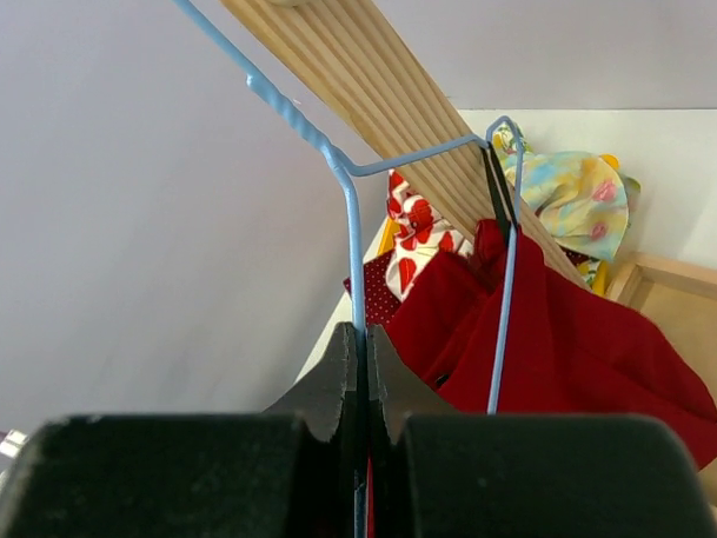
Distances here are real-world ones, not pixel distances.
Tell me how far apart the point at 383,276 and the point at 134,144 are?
406 millimetres

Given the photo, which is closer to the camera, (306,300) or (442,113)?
(442,113)

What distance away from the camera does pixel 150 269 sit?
70.9cm

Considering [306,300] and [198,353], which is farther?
[306,300]

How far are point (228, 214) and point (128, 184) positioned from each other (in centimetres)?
15.8

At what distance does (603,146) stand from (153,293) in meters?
0.73

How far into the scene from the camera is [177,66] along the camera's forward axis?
66.3cm

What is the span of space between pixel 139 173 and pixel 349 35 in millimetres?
558

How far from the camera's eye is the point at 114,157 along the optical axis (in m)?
0.64

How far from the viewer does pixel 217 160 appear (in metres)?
0.73

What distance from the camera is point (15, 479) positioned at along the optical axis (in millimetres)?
32

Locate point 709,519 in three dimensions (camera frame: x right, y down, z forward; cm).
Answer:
(2.3, 1.7, 2.9)

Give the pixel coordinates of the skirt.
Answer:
[552,343]

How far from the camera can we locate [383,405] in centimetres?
8.2

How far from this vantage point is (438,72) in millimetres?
848

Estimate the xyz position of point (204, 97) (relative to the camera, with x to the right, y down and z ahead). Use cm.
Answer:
(-23.1, -25.8, 69.7)

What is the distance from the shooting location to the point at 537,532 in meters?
0.03
